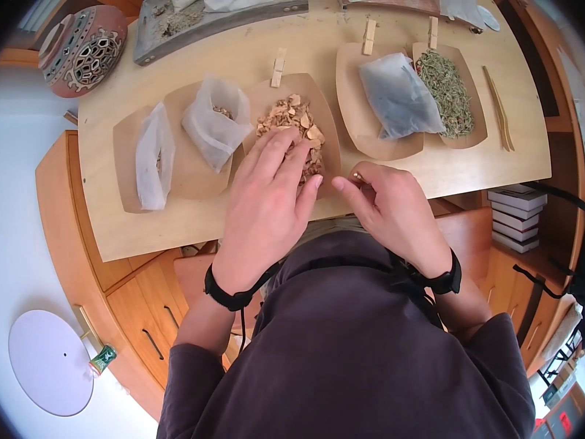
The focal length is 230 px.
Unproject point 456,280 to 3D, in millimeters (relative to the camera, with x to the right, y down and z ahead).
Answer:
(192, 69, 204)

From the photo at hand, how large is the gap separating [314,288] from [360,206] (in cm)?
12.9

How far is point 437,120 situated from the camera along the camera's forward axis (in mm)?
223

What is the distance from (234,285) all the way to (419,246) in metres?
0.202

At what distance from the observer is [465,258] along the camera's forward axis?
1.960 ft

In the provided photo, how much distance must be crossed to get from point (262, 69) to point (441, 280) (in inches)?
15.03

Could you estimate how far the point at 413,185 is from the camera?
0.698 feet

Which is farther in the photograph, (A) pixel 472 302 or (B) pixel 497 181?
(B) pixel 497 181

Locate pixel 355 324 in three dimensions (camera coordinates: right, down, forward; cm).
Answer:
(7.2, 12.0, 23.1)

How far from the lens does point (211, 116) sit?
0.729ft

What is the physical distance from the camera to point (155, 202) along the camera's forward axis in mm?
276

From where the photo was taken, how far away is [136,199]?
0.309 meters

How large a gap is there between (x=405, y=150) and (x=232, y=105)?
0.240m

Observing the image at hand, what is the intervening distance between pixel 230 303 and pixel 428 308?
30.3 centimetres

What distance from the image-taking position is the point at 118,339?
0.570 m

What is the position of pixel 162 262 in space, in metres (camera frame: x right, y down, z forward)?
(-0.626, 0.200, 0.932)

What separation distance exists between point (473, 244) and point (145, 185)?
2.966 ft

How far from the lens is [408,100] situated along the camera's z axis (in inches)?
9.15

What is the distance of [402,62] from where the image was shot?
0.212 m
